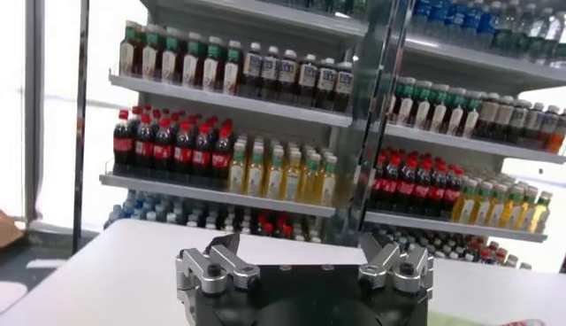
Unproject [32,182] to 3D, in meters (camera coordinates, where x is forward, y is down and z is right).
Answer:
(1.592, 0.091, -1.405)

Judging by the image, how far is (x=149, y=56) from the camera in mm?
917

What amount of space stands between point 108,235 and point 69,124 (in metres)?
1.426

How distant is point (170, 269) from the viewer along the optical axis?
0.442 meters

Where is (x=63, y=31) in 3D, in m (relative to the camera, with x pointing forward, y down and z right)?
(1.432, -0.666, -1.109)

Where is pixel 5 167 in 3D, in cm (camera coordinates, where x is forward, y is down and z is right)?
(154.4, 1.2, -150.2)

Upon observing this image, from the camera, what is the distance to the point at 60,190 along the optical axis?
165.1 centimetres

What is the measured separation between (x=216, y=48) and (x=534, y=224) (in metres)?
1.459

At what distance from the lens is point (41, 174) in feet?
5.264

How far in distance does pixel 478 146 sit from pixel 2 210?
236.2cm

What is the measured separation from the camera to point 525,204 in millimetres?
1198

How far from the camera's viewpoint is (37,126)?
152.0cm

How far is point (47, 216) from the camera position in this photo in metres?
1.688

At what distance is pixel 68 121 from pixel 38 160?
27.4 centimetres

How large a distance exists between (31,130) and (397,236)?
6.226 ft

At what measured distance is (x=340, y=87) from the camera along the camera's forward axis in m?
1.018

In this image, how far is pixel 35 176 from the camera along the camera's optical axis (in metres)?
1.591
